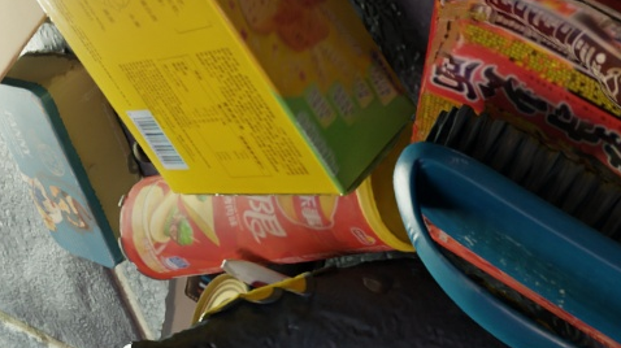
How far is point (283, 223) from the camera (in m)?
0.67
